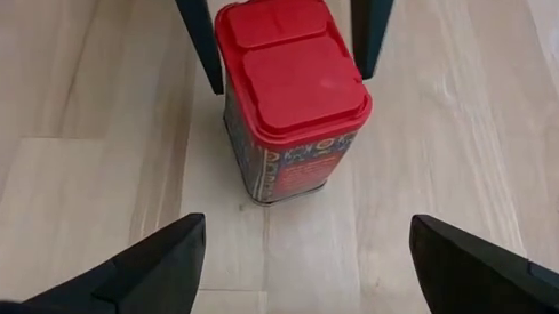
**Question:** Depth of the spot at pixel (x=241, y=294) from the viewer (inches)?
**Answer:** Estimated at 7.2 in.

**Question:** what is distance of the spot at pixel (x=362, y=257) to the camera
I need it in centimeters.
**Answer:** The camera is 19.4 cm from the spot at pixel (x=362, y=257).

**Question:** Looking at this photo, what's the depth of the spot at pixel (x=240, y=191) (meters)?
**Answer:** It's about 0.203 m away.

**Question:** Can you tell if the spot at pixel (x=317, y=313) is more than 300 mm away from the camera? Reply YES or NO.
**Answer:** NO

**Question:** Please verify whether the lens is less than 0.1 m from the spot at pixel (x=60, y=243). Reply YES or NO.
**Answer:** NO

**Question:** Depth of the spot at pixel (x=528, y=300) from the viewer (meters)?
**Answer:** It's roughly 0.063 m from the lens.

